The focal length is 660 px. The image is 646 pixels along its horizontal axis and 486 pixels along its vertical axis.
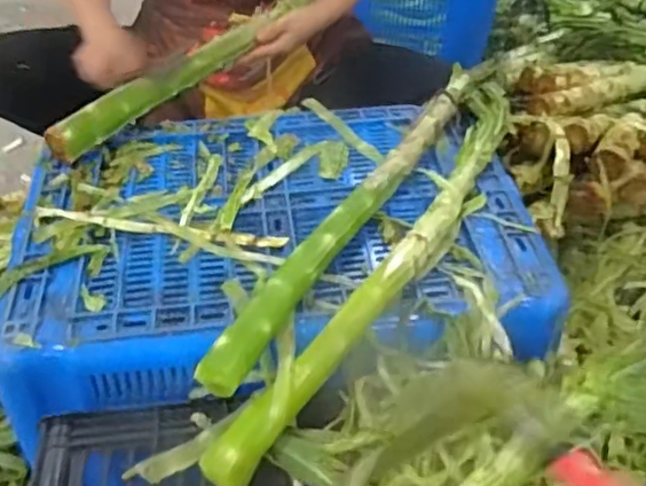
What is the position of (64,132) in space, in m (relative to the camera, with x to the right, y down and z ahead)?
(-0.310, -0.133, 0.792)

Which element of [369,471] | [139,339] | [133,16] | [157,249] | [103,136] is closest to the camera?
[369,471]

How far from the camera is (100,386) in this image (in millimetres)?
632

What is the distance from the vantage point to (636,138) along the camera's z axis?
1.001m

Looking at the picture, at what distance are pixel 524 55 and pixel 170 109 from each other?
2.674 feet

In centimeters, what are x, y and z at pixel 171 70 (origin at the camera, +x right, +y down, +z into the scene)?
(-20.0, -22.8, 87.1)

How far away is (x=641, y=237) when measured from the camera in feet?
3.308

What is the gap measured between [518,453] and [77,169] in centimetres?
59.3

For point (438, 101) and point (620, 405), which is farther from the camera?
point (438, 101)

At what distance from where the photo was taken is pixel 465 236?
0.738 metres

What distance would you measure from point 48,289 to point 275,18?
0.506m

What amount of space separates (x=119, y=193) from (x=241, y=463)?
0.384 m

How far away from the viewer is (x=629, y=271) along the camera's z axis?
0.981 metres

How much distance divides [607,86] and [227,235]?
0.800m

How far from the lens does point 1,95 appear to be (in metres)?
1.052

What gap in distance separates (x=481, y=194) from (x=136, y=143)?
0.440m

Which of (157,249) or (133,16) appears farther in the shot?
(133,16)

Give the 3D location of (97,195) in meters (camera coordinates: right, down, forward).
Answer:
(-0.265, -0.056, 0.777)

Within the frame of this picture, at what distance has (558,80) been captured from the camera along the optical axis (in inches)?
44.93

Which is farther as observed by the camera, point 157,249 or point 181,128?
point 181,128

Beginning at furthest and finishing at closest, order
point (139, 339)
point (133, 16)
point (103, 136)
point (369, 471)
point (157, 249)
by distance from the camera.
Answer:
point (133, 16), point (103, 136), point (157, 249), point (139, 339), point (369, 471)

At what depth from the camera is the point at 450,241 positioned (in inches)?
28.19

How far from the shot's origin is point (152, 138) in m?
0.861
